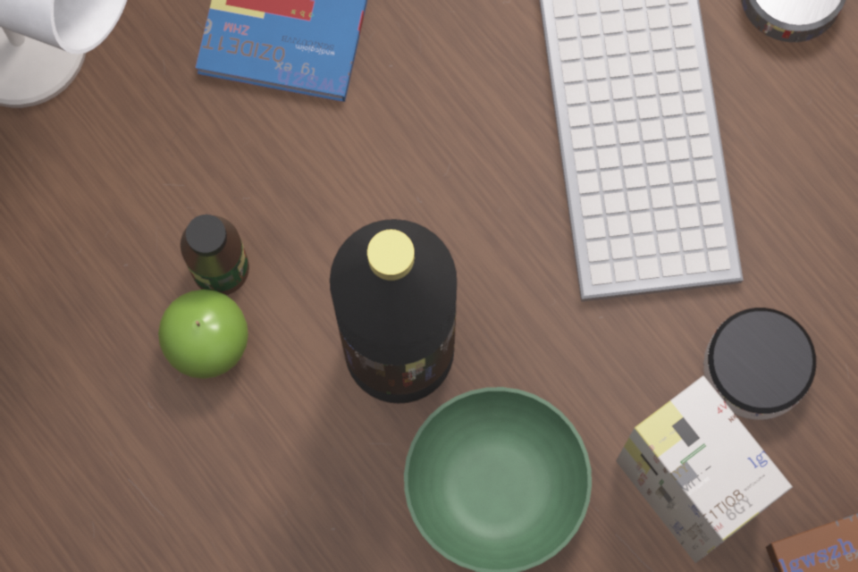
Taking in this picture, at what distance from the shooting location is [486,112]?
1671 mm

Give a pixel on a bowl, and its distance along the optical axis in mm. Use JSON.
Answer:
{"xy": [498, 480], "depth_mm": 1595}

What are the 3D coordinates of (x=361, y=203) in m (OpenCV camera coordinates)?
(-0.055, -0.067, 1.653)

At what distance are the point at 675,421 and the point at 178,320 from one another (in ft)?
1.292

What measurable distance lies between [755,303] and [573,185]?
0.572 ft

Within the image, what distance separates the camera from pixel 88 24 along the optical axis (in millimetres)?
1367

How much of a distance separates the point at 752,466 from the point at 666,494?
8.8 centimetres

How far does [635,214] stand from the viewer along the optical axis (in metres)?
1.632

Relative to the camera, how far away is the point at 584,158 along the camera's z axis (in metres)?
1.643

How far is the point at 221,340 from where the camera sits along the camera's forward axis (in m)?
1.566

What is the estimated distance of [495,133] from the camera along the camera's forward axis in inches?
65.61

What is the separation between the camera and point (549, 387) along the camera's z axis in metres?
1.617

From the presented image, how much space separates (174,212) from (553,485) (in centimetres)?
37.8

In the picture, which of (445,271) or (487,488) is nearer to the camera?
(445,271)

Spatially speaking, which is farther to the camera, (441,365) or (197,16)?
(197,16)

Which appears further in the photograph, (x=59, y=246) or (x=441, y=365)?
(x=59, y=246)

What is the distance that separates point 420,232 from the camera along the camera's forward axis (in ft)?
4.557

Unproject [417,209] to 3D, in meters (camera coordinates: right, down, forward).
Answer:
(-0.009, -0.062, 1.652)
